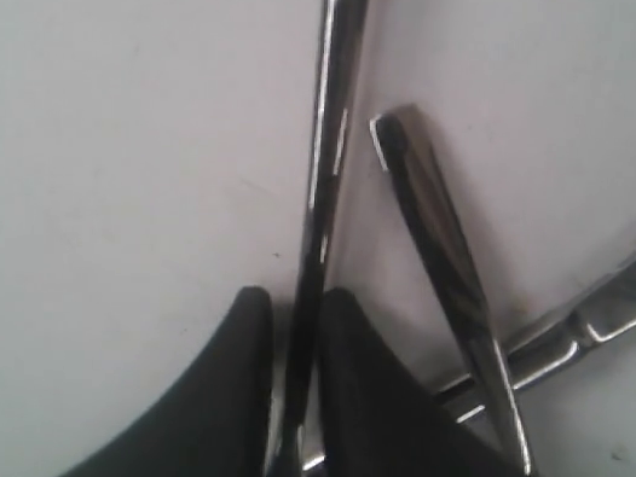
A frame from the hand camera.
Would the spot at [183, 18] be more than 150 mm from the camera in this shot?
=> no
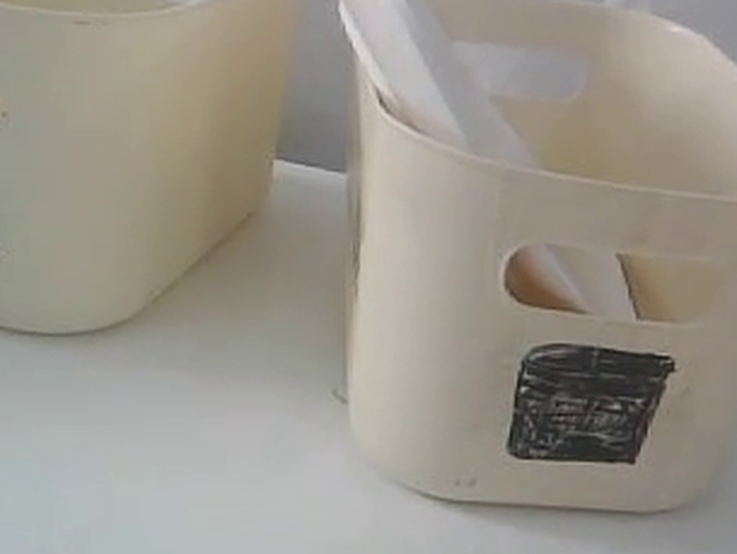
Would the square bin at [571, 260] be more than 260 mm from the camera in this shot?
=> yes
